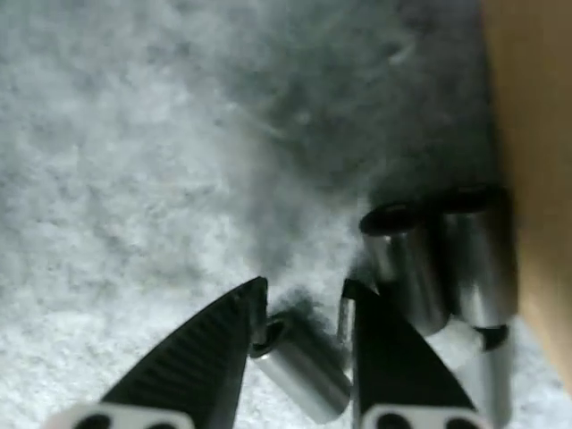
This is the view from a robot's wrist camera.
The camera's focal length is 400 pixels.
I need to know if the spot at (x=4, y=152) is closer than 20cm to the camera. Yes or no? yes
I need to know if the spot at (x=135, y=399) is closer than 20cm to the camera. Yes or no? yes
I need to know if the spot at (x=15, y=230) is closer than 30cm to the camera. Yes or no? yes
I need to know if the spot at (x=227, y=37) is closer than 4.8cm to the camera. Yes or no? no
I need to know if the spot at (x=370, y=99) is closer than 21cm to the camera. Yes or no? yes
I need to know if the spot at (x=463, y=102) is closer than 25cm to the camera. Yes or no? yes
